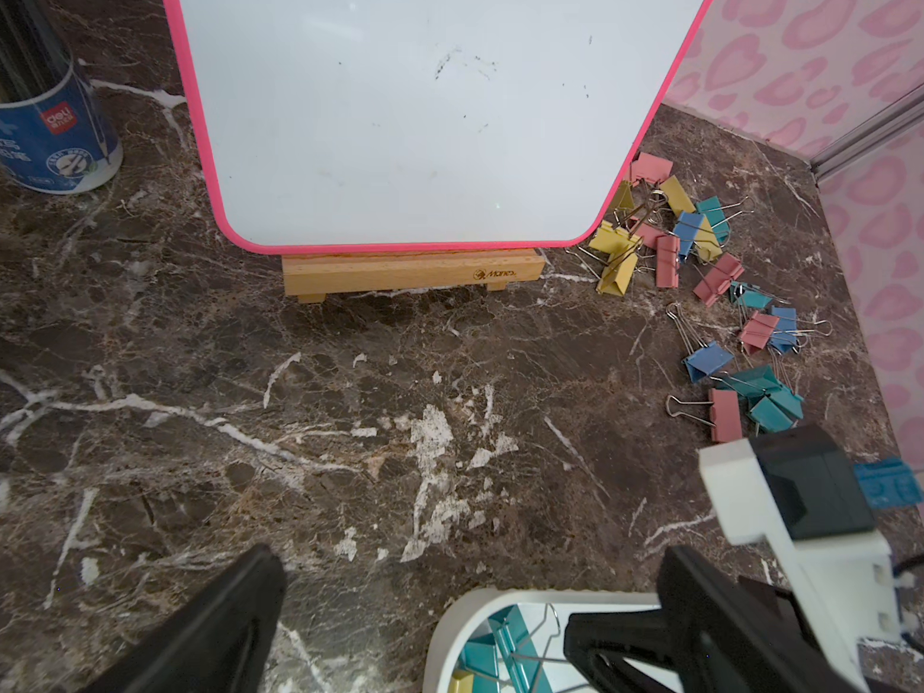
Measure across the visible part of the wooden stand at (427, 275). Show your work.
Actual size ≈ 18.5 cm
Edge pixels: (283, 279), (540, 272)
Size in pixels = √((540 - 283)² + (279 - 272)²) = 257 px
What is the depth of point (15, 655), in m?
0.198
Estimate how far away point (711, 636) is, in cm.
8.2
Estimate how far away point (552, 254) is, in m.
0.400
